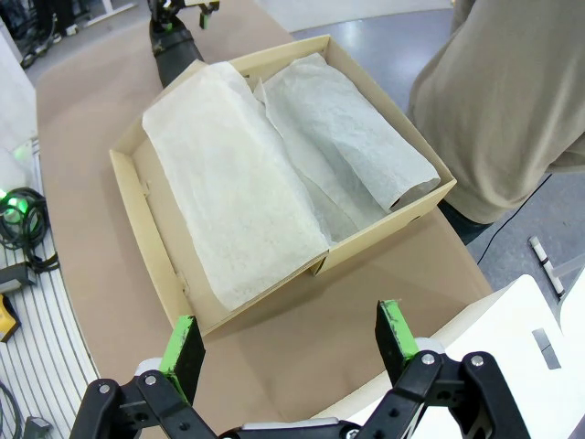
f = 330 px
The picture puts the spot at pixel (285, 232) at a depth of 40.9 centimetres.
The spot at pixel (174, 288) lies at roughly 46.3 centimetres from the camera.
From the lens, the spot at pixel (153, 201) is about 53.0 centimetres away.
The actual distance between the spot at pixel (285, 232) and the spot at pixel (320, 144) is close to 15.9 centimetres.
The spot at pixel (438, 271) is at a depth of 45.8 centimetres.
